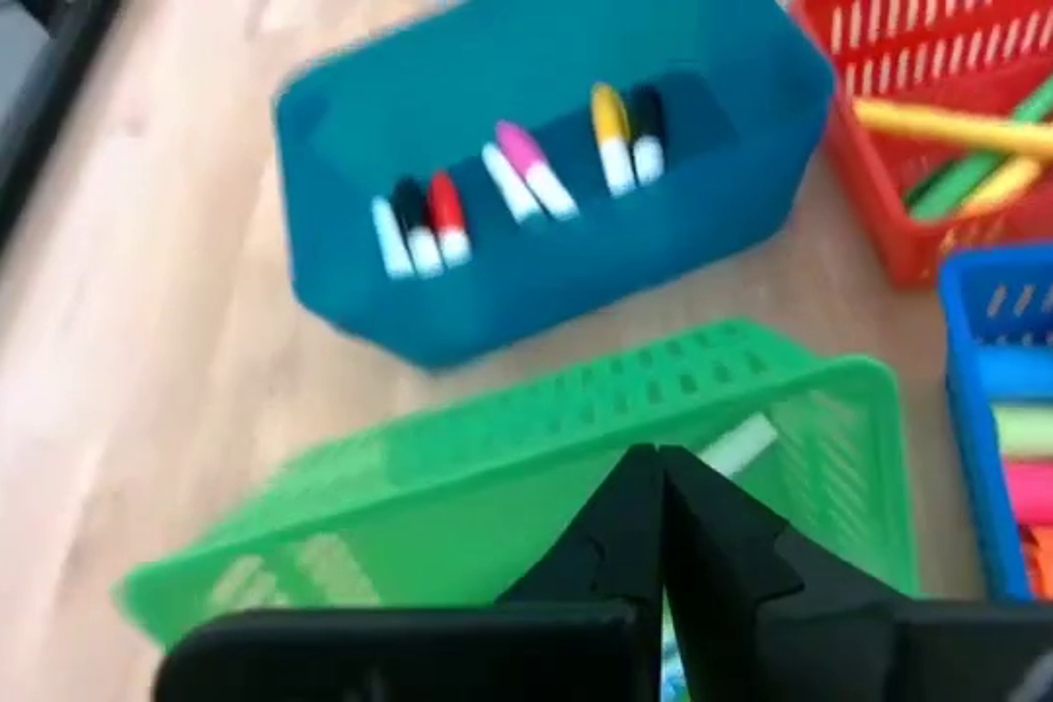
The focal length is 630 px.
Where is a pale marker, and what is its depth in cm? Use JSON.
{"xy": [385, 215], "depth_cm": 28.3}
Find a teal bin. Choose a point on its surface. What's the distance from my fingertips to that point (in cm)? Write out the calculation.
Where the fingertips would meet: pixel (650, 467), depth ≈ 11.0 cm
Teal bin: pixel (389, 110), depth ≈ 26.6 cm
Ahead = object depth - fingertip depth = 26.6 - 11.0 = 15.6 cm
Right of the fingertips ≈ -9.6 cm
Down from the fingertips ≈ -12.4 cm
Total distance = √(ahead² + right² + down²) = √(15.6² + (-9.6)² + (-12.4)²) = 22.1 cm
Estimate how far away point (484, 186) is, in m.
0.29
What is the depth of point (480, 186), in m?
0.29
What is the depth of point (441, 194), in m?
0.28
